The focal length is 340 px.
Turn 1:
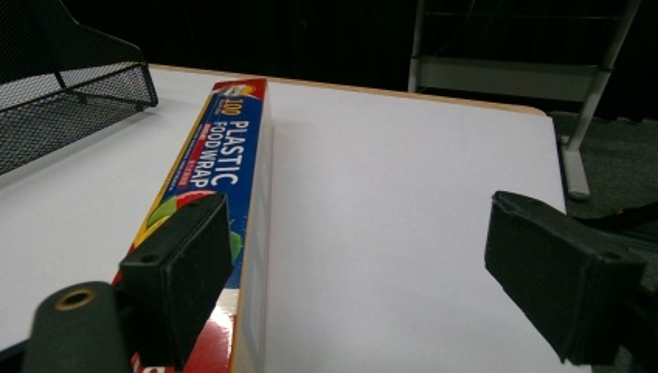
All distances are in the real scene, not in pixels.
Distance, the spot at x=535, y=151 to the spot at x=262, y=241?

Approx. 271 mm.

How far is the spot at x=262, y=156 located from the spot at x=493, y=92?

Approx. 1731 mm.

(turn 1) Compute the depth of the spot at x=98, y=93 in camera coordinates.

Approx. 344 mm.

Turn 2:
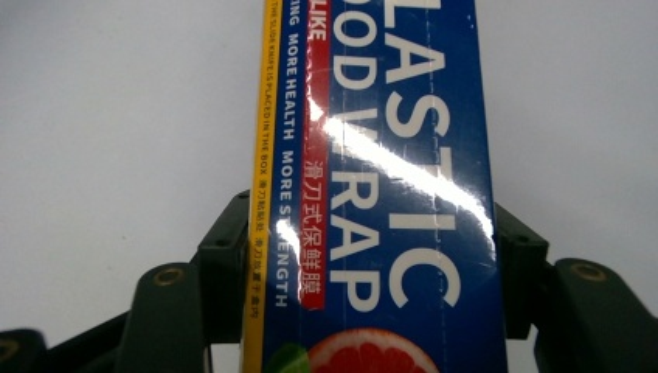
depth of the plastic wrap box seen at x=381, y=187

Approx. 61 mm.

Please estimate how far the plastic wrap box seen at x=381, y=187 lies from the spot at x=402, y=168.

Approx. 5 mm.

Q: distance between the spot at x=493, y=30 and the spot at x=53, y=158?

Approx. 220 mm.

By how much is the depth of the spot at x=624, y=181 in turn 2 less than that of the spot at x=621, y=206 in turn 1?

1171 mm.

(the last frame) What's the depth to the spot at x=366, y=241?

Approx. 60 mm.

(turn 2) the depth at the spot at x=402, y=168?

Approx. 62 mm.

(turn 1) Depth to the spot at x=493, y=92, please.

Approx. 1670 mm.

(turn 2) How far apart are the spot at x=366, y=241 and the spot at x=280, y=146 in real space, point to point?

Approx. 24 mm.

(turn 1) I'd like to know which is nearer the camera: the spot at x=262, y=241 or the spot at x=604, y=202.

The spot at x=262, y=241.

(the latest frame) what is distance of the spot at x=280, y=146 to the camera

Approx. 64 mm.

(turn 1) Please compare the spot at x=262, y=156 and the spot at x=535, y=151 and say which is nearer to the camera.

The spot at x=262, y=156.

